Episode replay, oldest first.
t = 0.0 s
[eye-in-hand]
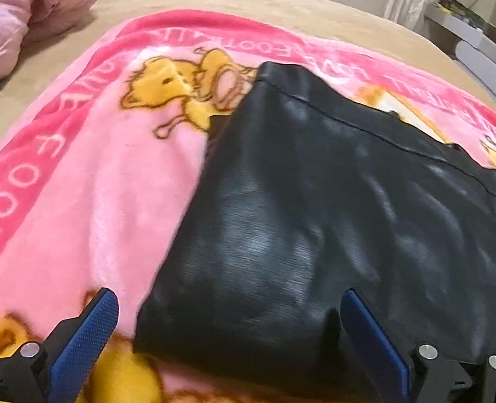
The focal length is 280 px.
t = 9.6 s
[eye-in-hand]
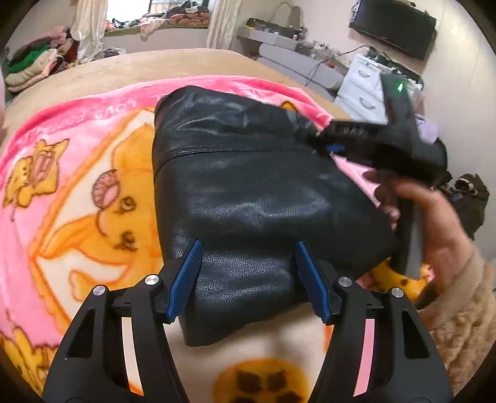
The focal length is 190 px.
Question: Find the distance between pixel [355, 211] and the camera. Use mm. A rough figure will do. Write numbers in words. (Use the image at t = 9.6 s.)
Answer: one hundred forty-seven millimetres

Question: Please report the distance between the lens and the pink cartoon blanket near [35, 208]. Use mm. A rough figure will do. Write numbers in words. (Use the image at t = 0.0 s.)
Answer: one hundred eighty-two millimetres

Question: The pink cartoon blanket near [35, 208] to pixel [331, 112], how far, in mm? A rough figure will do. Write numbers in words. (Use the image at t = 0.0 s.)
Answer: two hundred fifty-five millimetres

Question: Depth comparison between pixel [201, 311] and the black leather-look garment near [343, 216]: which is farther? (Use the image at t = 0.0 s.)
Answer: the black leather-look garment near [343, 216]

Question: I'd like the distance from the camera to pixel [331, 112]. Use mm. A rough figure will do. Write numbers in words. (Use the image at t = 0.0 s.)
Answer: two hundred nineteen millimetres

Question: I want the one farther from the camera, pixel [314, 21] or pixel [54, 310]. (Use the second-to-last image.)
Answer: pixel [314, 21]

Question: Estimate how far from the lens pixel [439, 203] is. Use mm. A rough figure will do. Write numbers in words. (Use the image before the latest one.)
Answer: one hundred ninety-one millimetres

